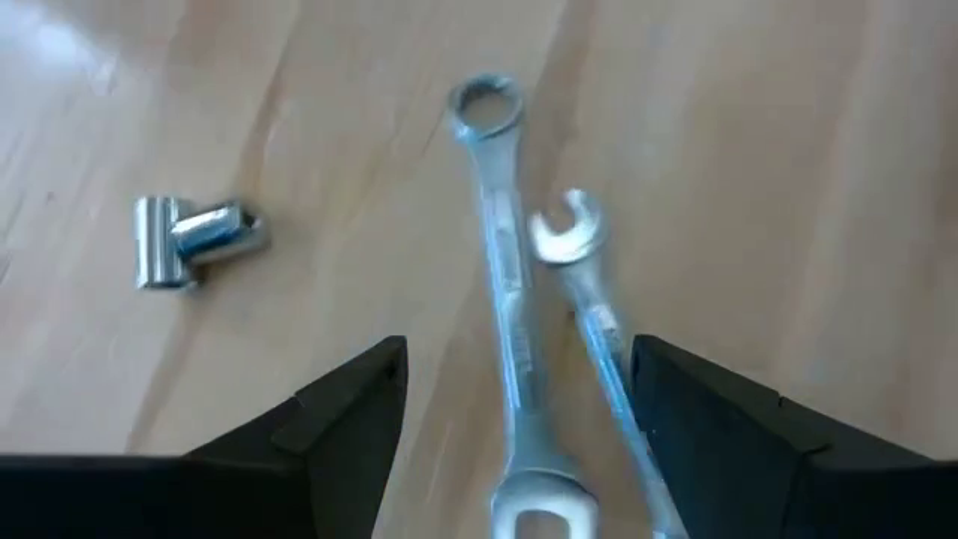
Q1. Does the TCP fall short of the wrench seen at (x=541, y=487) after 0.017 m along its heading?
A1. no

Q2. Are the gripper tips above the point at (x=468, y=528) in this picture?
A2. yes

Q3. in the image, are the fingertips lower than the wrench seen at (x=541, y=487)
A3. no

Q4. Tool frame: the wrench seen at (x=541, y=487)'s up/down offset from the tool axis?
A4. 0.044 m down

